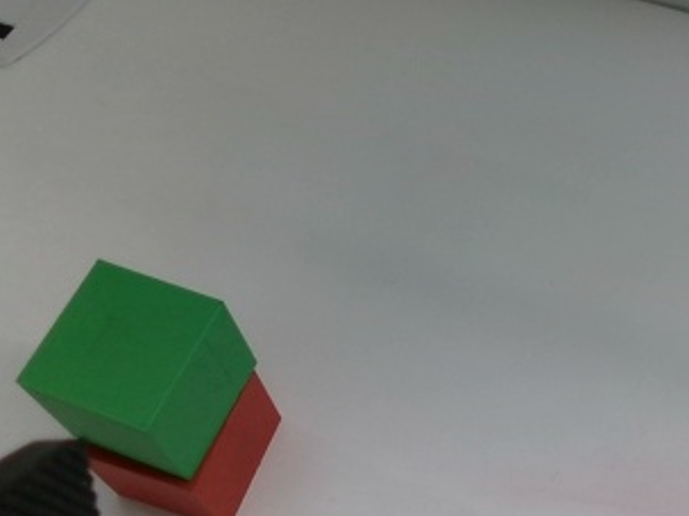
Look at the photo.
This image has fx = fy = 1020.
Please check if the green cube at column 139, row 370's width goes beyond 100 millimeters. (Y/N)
N.
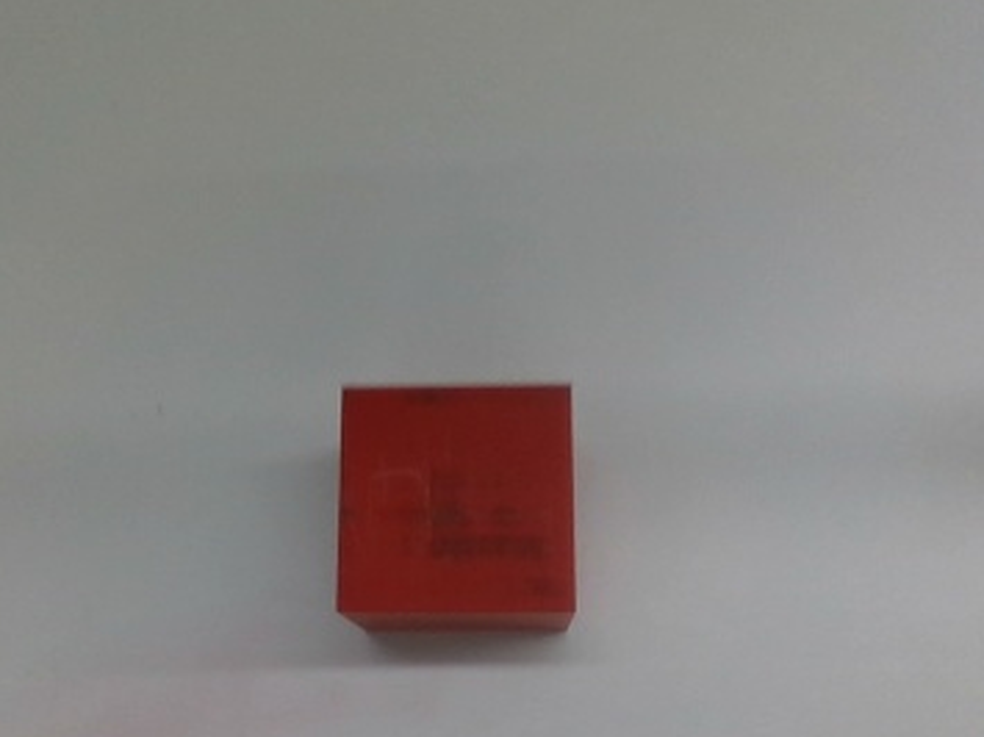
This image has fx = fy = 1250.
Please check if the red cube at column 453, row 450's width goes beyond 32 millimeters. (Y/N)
Y.
